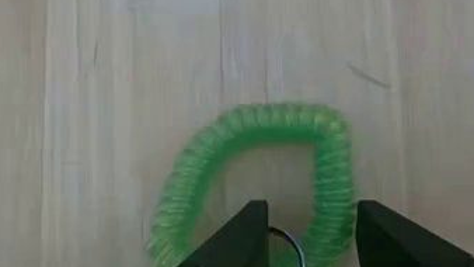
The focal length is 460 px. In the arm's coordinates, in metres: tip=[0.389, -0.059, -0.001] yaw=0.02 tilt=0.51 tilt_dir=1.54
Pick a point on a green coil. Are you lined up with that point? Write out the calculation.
Green coil: at (254, 125)
Where the gripper would land: (307, 216)
Gap right in the image ≈ -0.013 m
Gap up in the image ≈ 0.022 m
Image right, in the arm's axes = (cos(yaw), sin(yaw)) = (cos(0.02), sin(0.02)) = (1.000, 0.020)
Image up, in the arm's axes = (-sin(yaw), cos(yaw)) = (-0.020, 1.000)
Move = gap right · image right + gap up · image up = -0.013 · (1.000, 0.020) + 0.022 · (-0.020, 1.000) = (-0.013, 0.022) m
Goal = tip + move = (0.389, -0.059) + (-0.013, 0.022) = (0.376, -0.037) m
Distance to move = √((-0.013)² + 0.022²) = 0.026 m
Lined up (within 0.02 m)? 0.026 ≥ 0.02, so no
